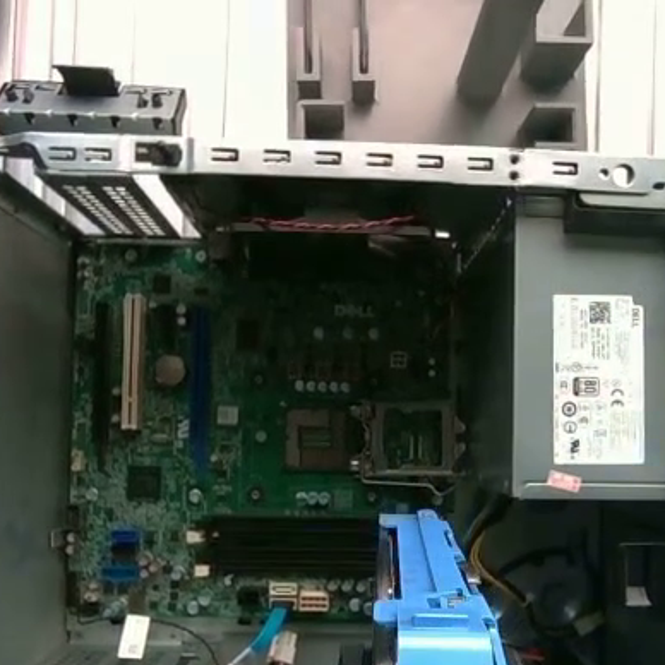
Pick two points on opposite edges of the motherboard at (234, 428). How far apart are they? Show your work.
Actual span: about 24.7 cm
Endpoints: (72, 428), (460, 428)
Apparent span = 460 - 72 = 388 px
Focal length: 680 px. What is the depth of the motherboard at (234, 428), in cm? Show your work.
Depth = focal length * actual span / apparent span = 680 * 24.7 / 388 = 43.3 cm
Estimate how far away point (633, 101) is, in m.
0.48
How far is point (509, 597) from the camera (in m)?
0.45
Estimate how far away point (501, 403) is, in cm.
33.1
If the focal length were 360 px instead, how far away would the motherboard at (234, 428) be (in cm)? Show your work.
Depth = focal length * actual span / apparent span = 360 * 24.7 / 388 = 22.9 cm
